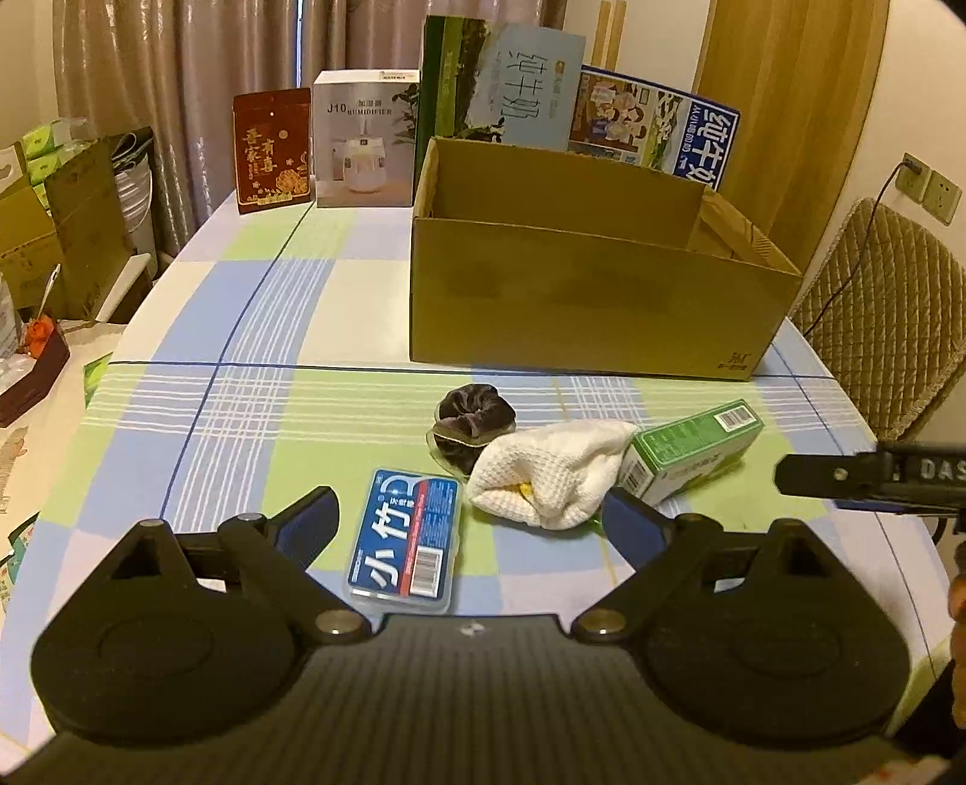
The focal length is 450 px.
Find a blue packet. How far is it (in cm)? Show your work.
Position in the image: (407, 541)
Opposite edges: (357, 535), (457, 549)
Apparent size = sqrt((457 - 357)^2 + (549 - 535)^2) = 101 px
Physical size: about 5.3 cm
Distance = focal length * physical size / apparent size = 450 * 5.3 / 101 = 23.6 cm
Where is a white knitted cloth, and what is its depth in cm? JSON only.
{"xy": [551, 475], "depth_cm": 23.9}
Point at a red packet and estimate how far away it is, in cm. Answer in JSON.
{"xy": [270, 121], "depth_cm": 46.7}
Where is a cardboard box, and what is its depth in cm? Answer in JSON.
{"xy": [548, 260], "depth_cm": 30.1}
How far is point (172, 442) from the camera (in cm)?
28.1
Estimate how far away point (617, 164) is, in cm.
44.3
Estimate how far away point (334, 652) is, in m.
0.053
